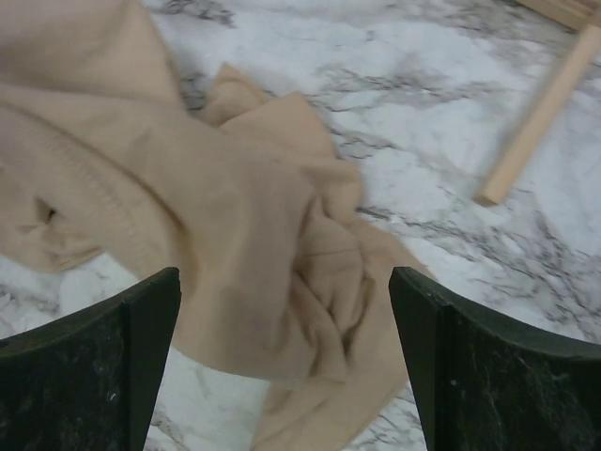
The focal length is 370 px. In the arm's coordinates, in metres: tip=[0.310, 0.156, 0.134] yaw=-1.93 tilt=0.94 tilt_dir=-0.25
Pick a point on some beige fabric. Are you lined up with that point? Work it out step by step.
Beige fabric: pixel (237, 194)
Spot straight below the gripper: (310, 262)
Offset right in the image ≈ -0.032 m
Offset up in the image ≈ 0.037 m
Image right, in the arm's axes = (cos(yaw), sin(yaw)) = (cos(-1.93), sin(-1.93)) = (-0.352, -0.936)
Image up, in the arm's axes = (-sin(yaw), cos(yaw)) = (0.936, -0.352)
Move = offset right × image right + offset up × image up = -0.032 × (-0.352, -0.936) + 0.037 × (0.936, -0.352) = (0.046, 0.017) m
Goal = tip + move = (0.310, 0.156) + (0.046, 0.017) = (0.356, 0.173) m
Length of the move = √(0.046² + 0.017²) = 0.049 m
Lined up (within 0.02 m)? 0.049 ≥ 0.02, so no
